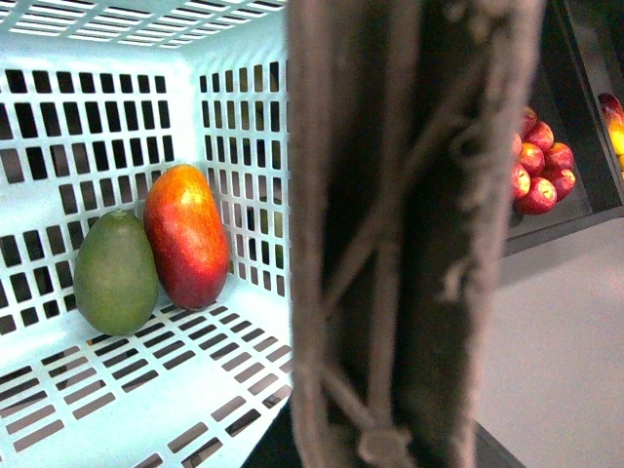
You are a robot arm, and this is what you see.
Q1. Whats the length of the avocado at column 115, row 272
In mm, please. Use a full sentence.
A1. Measured end to end, the avocado at column 115, row 272 is approximately 86 mm.

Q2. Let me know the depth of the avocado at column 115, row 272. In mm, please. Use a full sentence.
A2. The photo places the avocado at column 115, row 272 at a depth of 263 mm.

